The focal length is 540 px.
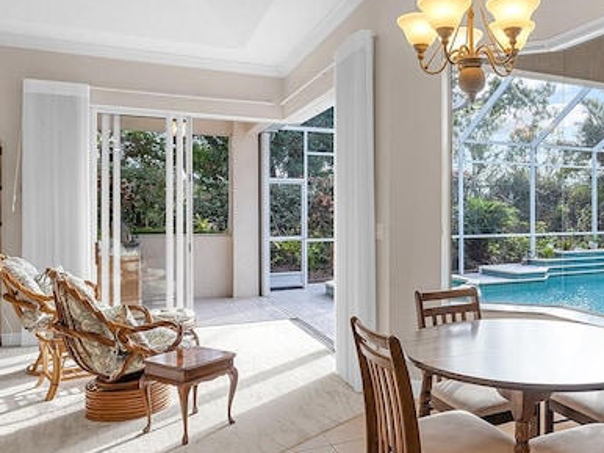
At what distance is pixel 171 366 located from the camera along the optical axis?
3.45 m

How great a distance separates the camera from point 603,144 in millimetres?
3483

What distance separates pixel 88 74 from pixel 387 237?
3.98m

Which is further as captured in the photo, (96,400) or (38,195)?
(38,195)

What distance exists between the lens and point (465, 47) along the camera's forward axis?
2364 millimetres

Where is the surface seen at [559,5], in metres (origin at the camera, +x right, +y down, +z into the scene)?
(1.74, -1.50, 3.48)

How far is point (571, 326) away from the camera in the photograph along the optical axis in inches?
101

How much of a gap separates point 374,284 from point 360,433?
44.7 inches

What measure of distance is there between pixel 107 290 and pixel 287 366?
2422 mm

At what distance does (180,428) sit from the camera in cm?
364

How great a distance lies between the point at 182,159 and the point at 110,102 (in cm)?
94

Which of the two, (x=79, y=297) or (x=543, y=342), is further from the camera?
(x=79, y=297)

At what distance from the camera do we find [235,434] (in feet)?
11.5

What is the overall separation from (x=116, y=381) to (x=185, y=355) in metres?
0.53

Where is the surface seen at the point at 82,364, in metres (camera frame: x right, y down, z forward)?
(-1.41, 0.90, 3.76)

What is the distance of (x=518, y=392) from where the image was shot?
1902 millimetres

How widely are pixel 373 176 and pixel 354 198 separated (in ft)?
0.87

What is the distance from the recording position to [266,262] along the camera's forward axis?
367 inches

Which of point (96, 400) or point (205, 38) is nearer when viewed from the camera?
point (96, 400)

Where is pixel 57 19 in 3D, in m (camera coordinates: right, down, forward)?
(-2.27, -1.95, 5.50)

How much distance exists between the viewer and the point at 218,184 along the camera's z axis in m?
9.21

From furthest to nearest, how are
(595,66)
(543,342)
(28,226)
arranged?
(28,226) > (595,66) > (543,342)

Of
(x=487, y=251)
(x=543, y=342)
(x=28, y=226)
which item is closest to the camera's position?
(x=543, y=342)
